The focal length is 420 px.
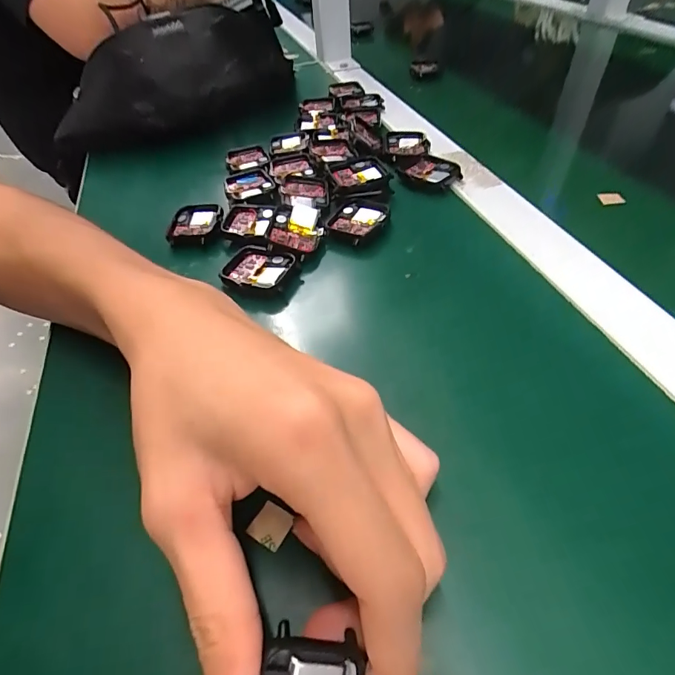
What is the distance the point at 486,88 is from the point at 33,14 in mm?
1210

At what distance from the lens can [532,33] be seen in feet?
3.812

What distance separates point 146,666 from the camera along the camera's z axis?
0.147 metres

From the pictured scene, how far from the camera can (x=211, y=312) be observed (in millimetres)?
176

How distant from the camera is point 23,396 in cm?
127.3

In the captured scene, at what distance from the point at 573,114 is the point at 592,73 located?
0.061 meters

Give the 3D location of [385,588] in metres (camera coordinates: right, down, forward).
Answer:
(0.012, 0.064, 0.108)

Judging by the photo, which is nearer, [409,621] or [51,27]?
[409,621]

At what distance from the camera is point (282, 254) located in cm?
27.9

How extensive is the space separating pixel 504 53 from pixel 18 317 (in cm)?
172.1

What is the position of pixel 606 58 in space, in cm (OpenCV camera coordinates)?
(42.6, -44.3, 67.2)

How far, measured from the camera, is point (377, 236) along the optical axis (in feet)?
0.953

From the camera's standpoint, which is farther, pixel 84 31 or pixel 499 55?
pixel 499 55

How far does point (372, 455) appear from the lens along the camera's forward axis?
0.124 metres

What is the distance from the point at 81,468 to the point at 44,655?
7.0cm

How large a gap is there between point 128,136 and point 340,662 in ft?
1.574

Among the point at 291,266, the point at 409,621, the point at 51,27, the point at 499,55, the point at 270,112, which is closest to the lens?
the point at 409,621

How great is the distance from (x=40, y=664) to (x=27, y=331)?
1.559 metres

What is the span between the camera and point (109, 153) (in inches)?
17.68

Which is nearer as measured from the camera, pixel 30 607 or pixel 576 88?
pixel 30 607

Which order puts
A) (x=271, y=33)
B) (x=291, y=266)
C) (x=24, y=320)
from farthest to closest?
(x=24, y=320), (x=271, y=33), (x=291, y=266)

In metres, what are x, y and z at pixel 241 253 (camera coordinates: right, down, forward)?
(-0.065, -0.057, 0.287)

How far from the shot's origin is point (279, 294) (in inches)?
10.29
